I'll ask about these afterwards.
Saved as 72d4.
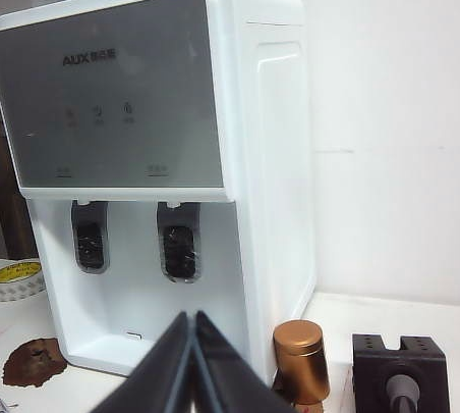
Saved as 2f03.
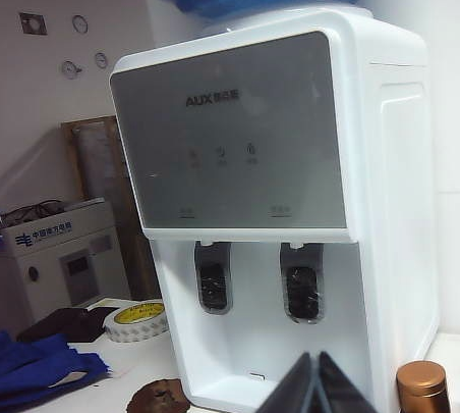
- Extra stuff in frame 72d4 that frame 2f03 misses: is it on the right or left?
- Right
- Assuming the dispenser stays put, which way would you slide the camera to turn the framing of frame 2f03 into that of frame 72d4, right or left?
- Right
